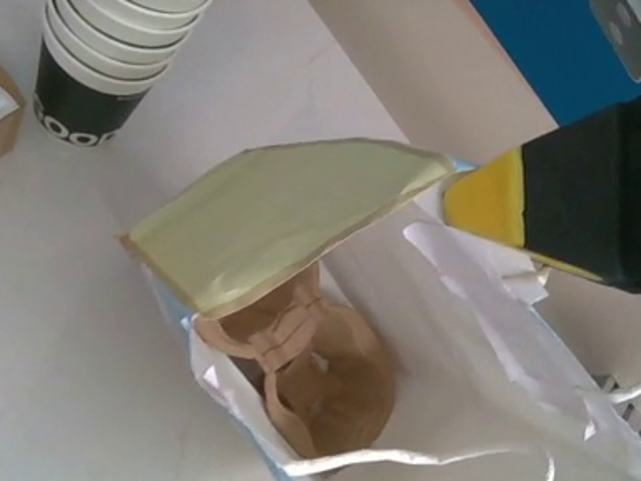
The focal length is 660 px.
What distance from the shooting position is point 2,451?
397mm

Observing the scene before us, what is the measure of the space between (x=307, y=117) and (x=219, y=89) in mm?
96

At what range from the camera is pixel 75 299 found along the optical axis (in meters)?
0.462

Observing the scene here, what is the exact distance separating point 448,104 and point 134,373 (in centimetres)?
46.4

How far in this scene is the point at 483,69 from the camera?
2.299ft

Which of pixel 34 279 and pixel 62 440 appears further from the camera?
pixel 34 279

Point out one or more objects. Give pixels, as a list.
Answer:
- brown cup carrier [316,373]

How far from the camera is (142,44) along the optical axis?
15.87 inches

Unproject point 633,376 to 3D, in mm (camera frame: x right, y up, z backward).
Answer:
(364, -158, -749)

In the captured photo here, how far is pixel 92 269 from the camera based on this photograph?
479 millimetres

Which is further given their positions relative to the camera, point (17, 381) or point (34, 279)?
point (34, 279)

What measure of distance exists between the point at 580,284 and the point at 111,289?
1.699 ft

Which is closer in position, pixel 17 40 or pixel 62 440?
pixel 62 440

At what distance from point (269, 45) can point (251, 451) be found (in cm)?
40.7

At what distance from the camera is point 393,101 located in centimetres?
78.5

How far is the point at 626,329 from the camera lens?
0.728 m

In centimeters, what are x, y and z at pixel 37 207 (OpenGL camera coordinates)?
(-20.5, 2.3, -47.6)

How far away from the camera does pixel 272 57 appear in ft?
2.216
